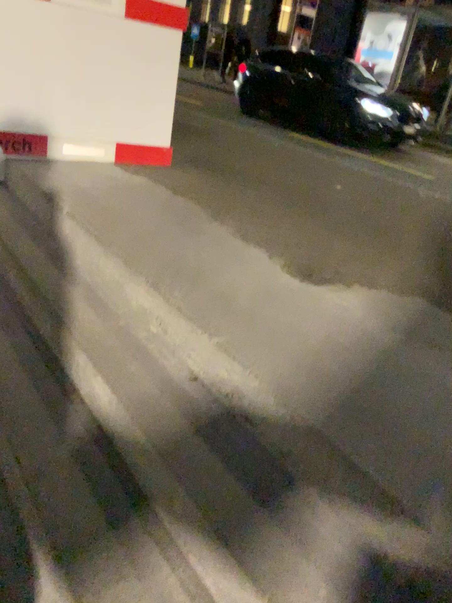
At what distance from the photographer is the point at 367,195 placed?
4.20 meters

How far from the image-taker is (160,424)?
55.2 inches

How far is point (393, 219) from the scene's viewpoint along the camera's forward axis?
3705mm

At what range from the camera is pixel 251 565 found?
3.56 feet

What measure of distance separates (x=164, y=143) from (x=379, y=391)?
3.00 m

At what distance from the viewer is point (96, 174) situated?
2977mm

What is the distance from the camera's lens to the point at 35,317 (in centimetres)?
203

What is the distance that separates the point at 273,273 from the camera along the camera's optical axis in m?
2.08

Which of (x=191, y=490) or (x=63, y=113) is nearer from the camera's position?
(x=191, y=490)

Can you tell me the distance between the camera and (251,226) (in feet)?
8.75

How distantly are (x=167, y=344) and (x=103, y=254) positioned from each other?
68 cm

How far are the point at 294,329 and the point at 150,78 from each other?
8.79ft

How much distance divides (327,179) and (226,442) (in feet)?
11.3

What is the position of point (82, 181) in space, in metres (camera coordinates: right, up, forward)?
(-0.81, 0.64, 2.82)

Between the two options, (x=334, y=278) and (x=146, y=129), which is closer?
(x=334, y=278)

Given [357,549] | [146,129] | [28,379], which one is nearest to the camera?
[357,549]

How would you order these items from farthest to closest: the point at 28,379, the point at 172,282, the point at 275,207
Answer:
the point at 275,207
the point at 172,282
the point at 28,379

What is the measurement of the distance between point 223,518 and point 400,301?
4.11 ft

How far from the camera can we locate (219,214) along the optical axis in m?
2.77

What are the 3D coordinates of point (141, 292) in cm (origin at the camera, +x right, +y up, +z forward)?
(-32, 1, 189)

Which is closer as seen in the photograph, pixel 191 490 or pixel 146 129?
pixel 191 490

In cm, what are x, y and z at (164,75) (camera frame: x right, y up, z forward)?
(-45, 162, 367)

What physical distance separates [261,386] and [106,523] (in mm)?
547
